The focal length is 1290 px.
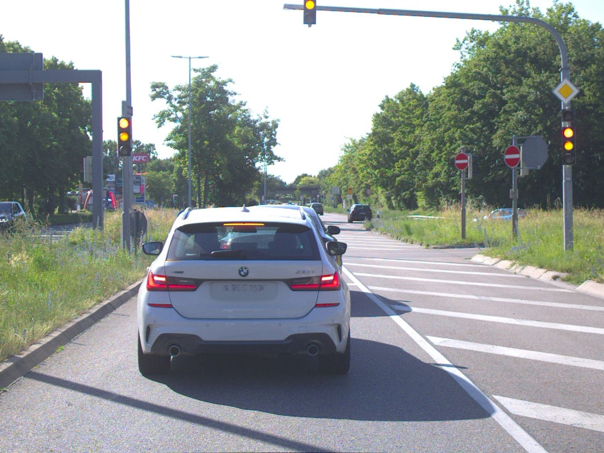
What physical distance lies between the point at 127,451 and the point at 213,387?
9.11 feet

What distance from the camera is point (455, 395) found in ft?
33.7

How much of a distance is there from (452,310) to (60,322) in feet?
20.9

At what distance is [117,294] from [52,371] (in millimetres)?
7321

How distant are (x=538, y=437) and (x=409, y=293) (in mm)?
13255

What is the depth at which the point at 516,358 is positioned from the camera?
12760mm

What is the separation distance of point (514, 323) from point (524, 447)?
846 cm

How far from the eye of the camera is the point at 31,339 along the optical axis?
12478 millimetres

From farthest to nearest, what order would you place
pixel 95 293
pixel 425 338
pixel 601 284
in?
1. pixel 601 284
2. pixel 95 293
3. pixel 425 338

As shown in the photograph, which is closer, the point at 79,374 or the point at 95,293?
the point at 79,374

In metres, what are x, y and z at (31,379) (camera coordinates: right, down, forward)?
(-2.33, 1.30, 11.09)

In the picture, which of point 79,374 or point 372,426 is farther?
point 79,374

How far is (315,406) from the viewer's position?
9719 mm

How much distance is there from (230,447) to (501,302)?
12246 millimetres

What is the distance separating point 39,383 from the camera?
10.9 m

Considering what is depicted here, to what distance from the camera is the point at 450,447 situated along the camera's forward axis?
26.7 ft

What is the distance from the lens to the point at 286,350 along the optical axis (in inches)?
404

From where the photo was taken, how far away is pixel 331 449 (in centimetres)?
819

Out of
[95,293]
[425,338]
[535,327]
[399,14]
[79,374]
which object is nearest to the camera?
[79,374]

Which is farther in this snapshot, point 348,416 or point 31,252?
point 31,252

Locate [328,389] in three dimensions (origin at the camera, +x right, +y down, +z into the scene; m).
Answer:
(0.22, 1.32, 10.60)

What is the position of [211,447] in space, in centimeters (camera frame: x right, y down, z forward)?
(-57, 137, 810)

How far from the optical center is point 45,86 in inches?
1715
